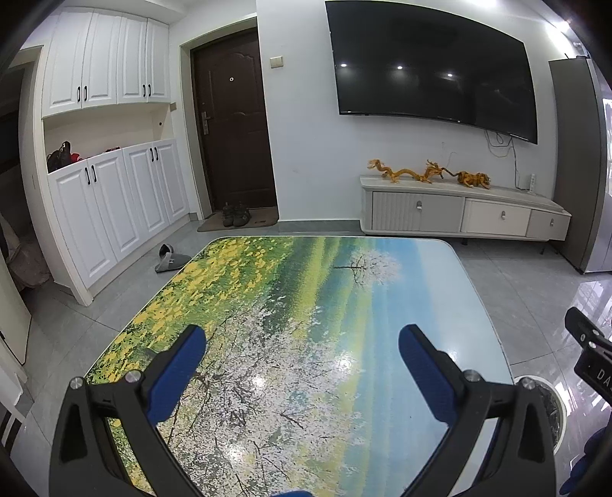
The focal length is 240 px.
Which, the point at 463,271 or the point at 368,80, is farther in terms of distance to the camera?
the point at 368,80

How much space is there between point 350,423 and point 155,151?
233.6 cm

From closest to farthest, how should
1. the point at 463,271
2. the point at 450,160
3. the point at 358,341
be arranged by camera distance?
1. the point at 358,341
2. the point at 463,271
3. the point at 450,160

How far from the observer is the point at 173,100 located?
170.5 centimetres

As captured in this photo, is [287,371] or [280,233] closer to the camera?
[287,371]

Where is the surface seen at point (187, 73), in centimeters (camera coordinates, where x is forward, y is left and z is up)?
(164.7, 119.2, 191.7)

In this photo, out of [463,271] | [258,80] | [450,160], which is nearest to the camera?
[463,271]

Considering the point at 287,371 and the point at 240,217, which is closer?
the point at 287,371

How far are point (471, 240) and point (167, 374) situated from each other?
6.051ft

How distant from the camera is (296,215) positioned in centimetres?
171.4

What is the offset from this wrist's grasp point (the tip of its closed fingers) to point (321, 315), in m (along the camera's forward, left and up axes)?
(0.192, -0.026, -0.046)

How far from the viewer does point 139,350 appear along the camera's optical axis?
0.271m

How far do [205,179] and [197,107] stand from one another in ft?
2.718

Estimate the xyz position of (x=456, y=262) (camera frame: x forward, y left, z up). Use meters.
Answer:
(0.390, -0.301, -0.009)

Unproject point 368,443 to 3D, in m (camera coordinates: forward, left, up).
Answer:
(0.159, -0.060, -0.169)

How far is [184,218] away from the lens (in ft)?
7.342

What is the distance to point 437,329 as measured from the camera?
10.44 inches

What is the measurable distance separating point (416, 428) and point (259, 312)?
0.262 m

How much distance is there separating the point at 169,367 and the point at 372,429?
0.195 m

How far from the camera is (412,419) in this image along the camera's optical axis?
17.1 centimetres

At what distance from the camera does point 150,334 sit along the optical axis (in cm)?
30.2

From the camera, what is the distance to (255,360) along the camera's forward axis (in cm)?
26.2

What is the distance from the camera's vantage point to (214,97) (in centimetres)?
187.3

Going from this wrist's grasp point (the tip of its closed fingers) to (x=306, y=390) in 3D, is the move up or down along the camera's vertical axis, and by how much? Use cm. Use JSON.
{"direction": "down", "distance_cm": 10.6}

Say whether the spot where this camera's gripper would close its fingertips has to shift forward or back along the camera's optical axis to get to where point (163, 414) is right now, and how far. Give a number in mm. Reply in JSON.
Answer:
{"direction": "back", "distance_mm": 71}

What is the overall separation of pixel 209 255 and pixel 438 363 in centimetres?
52.7

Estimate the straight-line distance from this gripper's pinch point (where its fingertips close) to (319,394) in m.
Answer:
0.138
